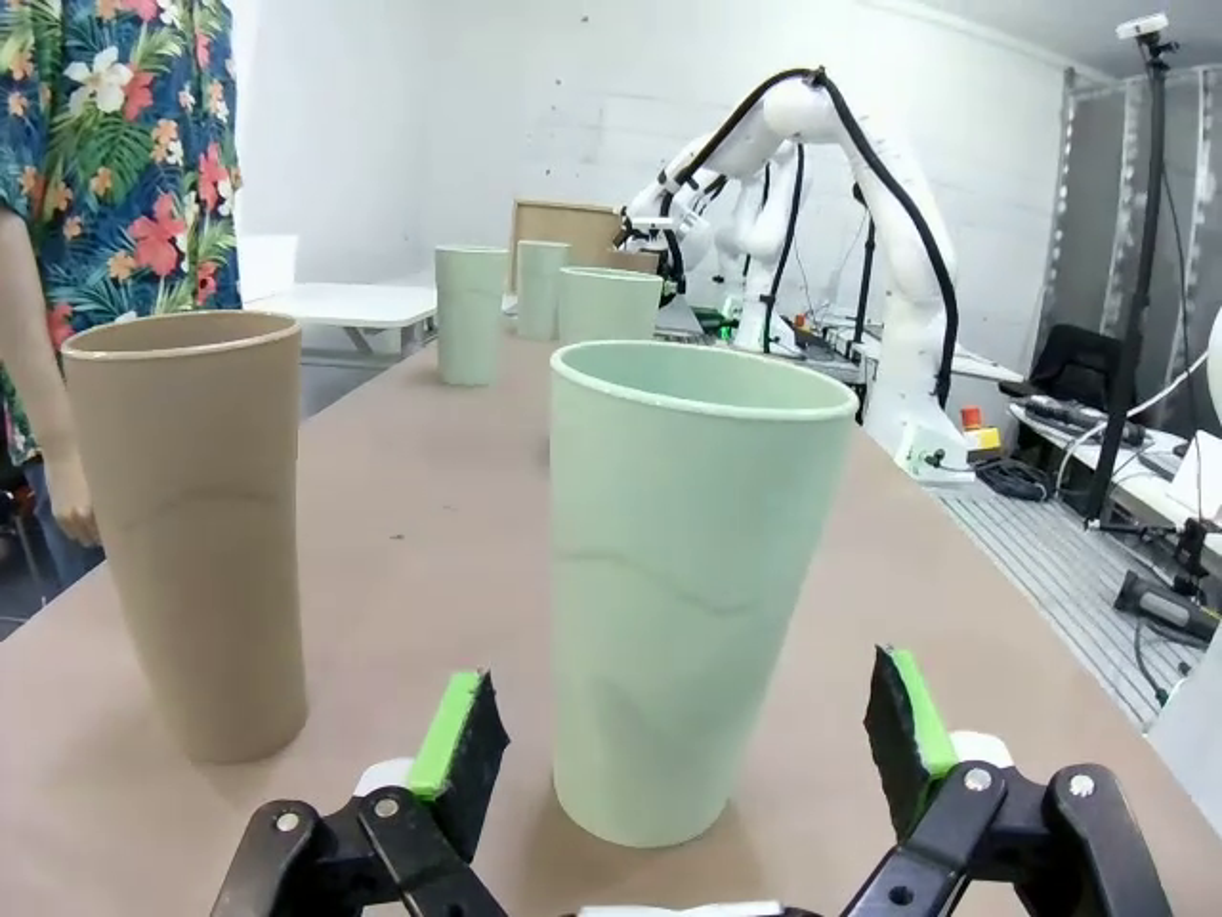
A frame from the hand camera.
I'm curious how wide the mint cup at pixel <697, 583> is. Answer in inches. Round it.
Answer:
3
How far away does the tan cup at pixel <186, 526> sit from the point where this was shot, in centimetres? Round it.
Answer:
19
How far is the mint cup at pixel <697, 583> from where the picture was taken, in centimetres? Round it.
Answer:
18
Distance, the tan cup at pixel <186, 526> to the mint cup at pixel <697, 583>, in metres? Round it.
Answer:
0.15
